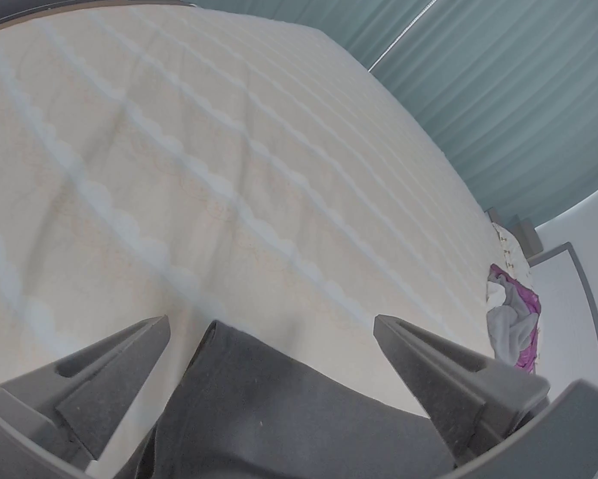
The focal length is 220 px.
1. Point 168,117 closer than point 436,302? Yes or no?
Yes.
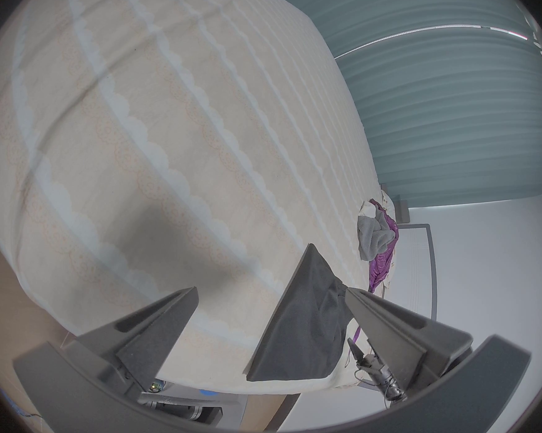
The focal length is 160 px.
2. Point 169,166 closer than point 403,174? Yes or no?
Yes.
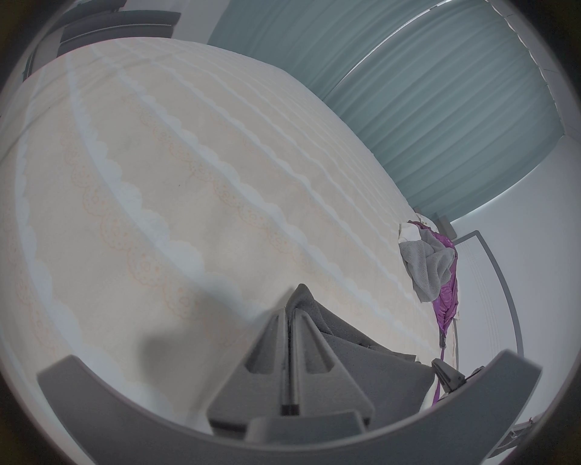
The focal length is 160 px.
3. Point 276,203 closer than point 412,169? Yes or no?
Yes.
